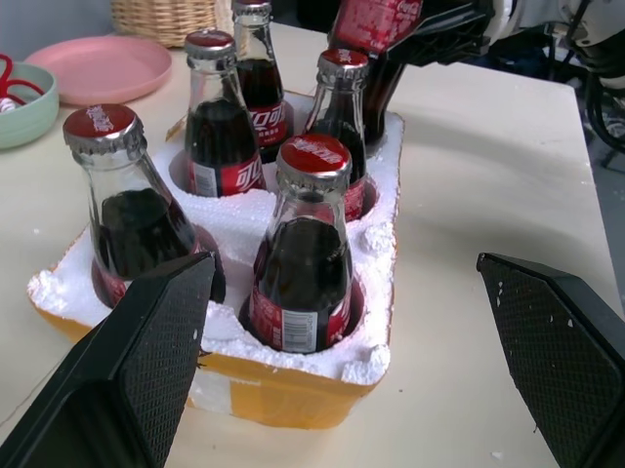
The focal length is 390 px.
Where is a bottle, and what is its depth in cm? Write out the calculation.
Location: (220, 141)
Endpoints: (198, 31), (228, 195)
Apparent size = √((228 - 198)² + (195 - 31)²) = 167 px
Physical size ≈ 9.6 cm
Distance = focal length · physical size / apparent size = 390 · 9.6 / 167 = 22.4 cm
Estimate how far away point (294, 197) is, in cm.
14.8
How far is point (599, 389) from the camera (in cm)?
6.1
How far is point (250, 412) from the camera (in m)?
0.222
